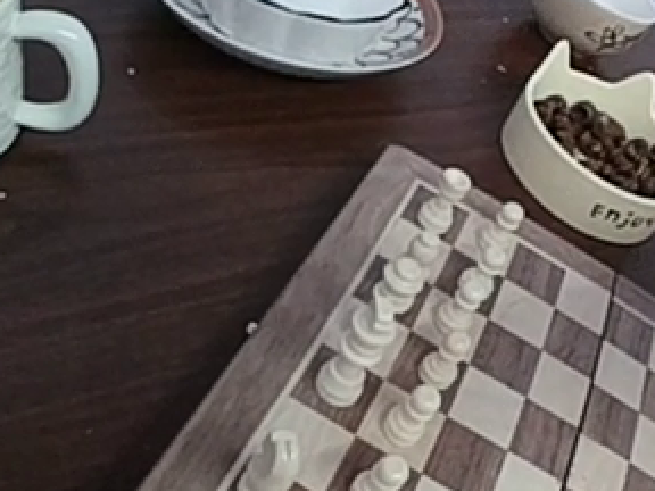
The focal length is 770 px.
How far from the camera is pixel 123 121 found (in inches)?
15.61

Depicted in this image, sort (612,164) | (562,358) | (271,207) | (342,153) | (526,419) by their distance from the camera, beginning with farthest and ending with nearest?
(612,164), (342,153), (271,207), (562,358), (526,419)

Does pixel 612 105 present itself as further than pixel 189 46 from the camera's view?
Yes

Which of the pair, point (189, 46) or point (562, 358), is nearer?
point (562, 358)

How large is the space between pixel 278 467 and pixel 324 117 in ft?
0.863

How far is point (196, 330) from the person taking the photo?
32.5cm

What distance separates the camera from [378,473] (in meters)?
0.253

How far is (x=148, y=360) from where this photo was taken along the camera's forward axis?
12.12 inches

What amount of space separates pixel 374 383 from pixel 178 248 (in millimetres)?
113

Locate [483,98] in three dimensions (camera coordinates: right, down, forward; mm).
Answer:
(109, -102, 523)

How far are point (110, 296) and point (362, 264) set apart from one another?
113 mm

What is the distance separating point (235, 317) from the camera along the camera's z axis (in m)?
0.336

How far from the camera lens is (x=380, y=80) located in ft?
1.633

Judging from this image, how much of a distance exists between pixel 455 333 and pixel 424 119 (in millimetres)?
209

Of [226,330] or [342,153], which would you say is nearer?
[226,330]

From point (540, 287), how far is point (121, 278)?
202 millimetres

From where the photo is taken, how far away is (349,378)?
288mm

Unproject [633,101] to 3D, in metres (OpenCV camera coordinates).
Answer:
(0.217, -0.102, 0.509)

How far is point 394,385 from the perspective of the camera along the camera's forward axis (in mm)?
308

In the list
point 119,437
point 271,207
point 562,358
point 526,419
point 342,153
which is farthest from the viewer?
point 342,153

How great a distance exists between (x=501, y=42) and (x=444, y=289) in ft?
1.032

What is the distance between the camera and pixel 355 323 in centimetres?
30.5

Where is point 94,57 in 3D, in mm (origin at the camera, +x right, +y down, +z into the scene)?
(-105, -87, 332)
